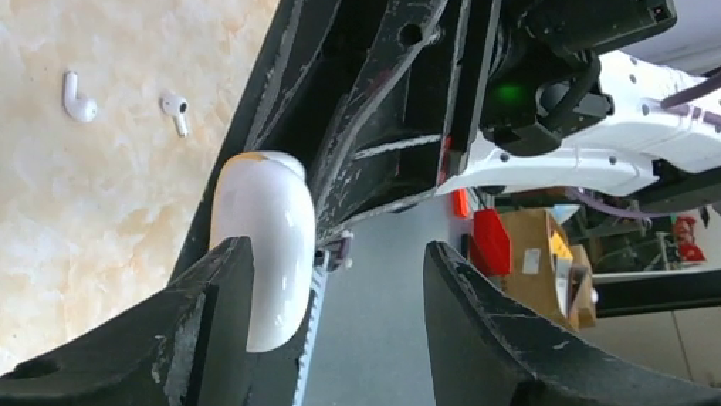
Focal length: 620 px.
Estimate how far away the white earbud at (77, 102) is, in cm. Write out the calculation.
True span ~ 2.7 cm
Edges: (64, 82), (89, 119)
Span in pixels = sqrt((89 - 64)**2 + (119 - 82)**2) = 45 px
Distance = focal length * true span / span in pixels = 620 * 2.7 / 45 = 37.2 cm
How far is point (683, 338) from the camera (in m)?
4.182
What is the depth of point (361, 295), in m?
0.623
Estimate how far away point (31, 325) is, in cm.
31.6
